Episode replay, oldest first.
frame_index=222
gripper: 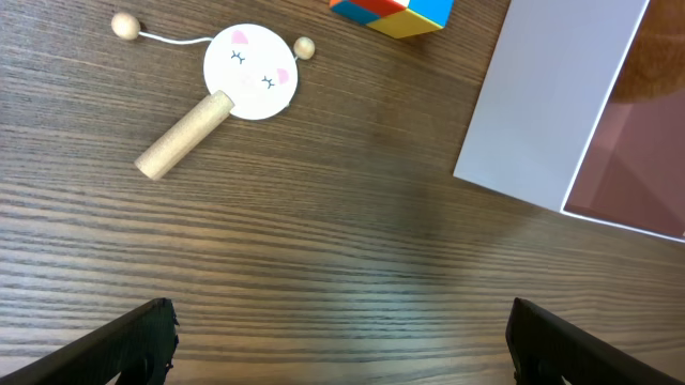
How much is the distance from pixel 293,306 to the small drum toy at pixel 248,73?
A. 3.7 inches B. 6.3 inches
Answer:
B.
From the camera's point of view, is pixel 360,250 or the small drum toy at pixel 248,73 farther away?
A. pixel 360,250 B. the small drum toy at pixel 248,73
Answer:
A.
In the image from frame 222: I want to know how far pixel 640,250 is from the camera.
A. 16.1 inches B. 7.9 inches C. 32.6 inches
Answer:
A.
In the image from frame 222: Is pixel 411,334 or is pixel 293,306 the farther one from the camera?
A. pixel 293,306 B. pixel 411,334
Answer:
B.
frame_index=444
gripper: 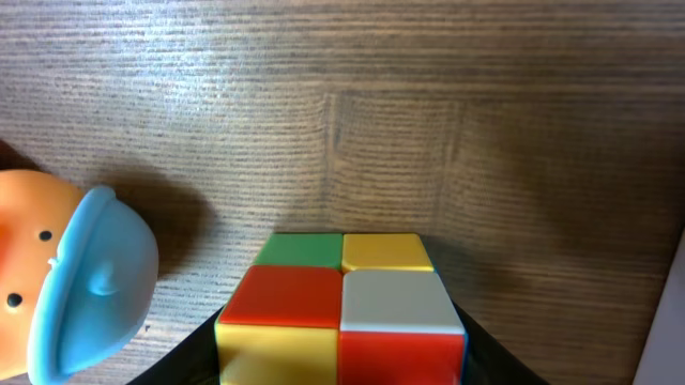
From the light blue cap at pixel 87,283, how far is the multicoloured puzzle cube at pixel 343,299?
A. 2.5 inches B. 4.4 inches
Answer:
A.
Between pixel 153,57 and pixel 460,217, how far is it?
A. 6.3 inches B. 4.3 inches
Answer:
B.
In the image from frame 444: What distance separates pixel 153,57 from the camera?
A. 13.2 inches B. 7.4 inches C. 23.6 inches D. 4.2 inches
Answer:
D.
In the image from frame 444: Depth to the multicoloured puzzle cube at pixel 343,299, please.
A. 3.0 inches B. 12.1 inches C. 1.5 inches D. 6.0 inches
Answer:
A.
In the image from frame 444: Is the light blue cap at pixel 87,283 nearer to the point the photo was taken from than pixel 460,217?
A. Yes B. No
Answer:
A.
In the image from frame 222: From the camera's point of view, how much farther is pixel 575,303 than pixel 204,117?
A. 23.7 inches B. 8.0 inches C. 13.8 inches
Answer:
B.
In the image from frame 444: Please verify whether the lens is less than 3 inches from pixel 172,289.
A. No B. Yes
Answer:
A.
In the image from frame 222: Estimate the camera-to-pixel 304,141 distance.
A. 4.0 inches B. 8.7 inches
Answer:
B.
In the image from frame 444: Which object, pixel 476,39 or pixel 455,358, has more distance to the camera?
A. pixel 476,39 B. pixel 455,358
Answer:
A.
